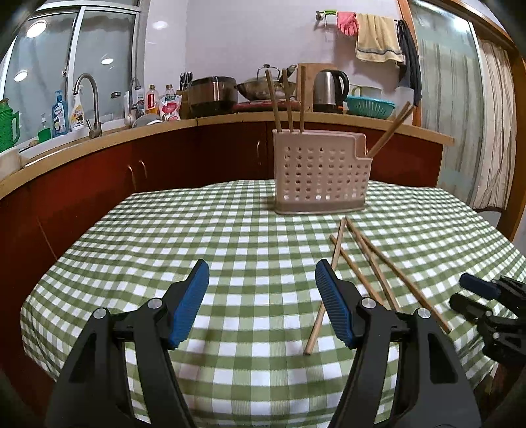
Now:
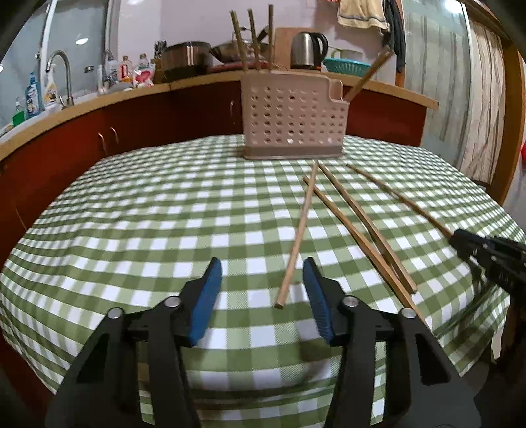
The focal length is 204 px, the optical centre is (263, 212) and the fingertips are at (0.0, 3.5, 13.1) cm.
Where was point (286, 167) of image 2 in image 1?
[314, 224]
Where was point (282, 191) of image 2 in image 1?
[311, 250]
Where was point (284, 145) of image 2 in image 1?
[312, 202]
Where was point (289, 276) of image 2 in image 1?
[316, 331]
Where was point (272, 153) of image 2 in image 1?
[301, 208]
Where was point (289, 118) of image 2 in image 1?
[318, 176]
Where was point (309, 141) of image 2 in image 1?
[335, 198]
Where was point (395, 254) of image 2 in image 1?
[402, 310]
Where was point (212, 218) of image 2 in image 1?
[252, 277]
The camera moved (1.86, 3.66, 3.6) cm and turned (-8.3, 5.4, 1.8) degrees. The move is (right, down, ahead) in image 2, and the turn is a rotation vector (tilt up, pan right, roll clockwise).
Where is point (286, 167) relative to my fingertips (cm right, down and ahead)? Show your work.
Same point in image 1: (314, 224)
Lens distortion: small
Without the rotation = (314, 224) rotated by (8.3, -5.4, -1.8) degrees = (294, 193)
Shift in y = 193 − 167 = 26 px
Pixels from centre = 193 − 212 = -19 px
Depth = (focal length × move down − pixels from centre × move ahead) / shift = (204 × 3.66 − (-19) × 3.6) / 26 = (746.64 − (-68.4)) / 26 = 815.04 / 26 = 31.3 cm
Right of the camera ≈ 3.6 cm
Down from the camera ≈ -7.1 cm
Offset = (right, down, depth) − fingertips = (3.6, -7.1, 31.3) − (0.0, 3.5, 13.1) = (3.6, -10.6, 18.2) cm
Between the fingers? no
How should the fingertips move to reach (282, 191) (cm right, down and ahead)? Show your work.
Same point in image 1: (311, 250)
Lens distortion: too large to triangulate
Depth ≈ 24.6 cm
Right of the camera = (x − centre x) × depth / focal length = (282 − 263) × 24.6 / 204 = 2.3 cm
Down from the camera = (y − centre y) × depth / focal length = (191 − 212) × 24.6 / 204 = -2.5 cm
Offset = (right, down, depth) − fingertips = (2.3, -2.5, 24.6) − (0.0, 3.5, 13.1) = (2.3, -6.0, 11.5) cm
Between the fingers? no
